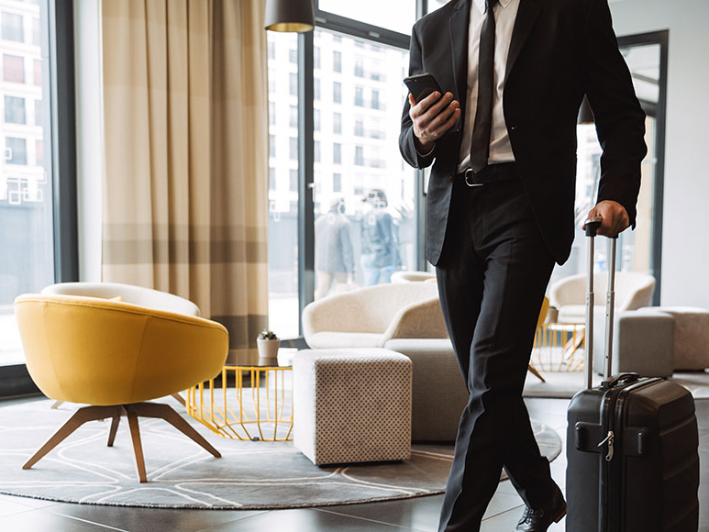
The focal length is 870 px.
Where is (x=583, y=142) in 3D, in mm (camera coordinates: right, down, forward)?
(2139, -1154, 8300)

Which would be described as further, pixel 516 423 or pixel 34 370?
pixel 34 370

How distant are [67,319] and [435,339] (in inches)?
63.0

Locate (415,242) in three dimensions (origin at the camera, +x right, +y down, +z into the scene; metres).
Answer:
(0.53, -0.20, 7.61)

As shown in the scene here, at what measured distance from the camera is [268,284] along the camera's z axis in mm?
5724

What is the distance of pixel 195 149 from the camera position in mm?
5117

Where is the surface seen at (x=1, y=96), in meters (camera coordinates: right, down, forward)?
(-1.93, -0.93, 4.69)

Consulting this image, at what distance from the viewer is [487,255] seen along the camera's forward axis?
191cm

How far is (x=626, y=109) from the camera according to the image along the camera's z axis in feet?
6.19

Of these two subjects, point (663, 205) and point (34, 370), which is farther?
point (663, 205)

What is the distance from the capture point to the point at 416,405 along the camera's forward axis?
350 centimetres

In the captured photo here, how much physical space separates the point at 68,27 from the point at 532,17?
3745mm

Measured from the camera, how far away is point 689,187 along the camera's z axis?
293 inches

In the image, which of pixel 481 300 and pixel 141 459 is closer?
pixel 481 300

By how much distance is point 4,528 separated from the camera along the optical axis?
234 cm

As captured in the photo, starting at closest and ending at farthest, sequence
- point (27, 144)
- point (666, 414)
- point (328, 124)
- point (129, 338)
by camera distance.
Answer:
point (666, 414), point (129, 338), point (27, 144), point (328, 124)

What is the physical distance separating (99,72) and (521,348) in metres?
3.64

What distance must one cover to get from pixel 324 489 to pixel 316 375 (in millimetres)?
416

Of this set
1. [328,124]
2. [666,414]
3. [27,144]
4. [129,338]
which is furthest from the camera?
[328,124]

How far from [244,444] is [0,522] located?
4.01ft

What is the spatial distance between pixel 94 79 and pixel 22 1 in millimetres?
598

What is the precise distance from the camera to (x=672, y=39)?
7.53 m

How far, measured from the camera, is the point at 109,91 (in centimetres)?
471
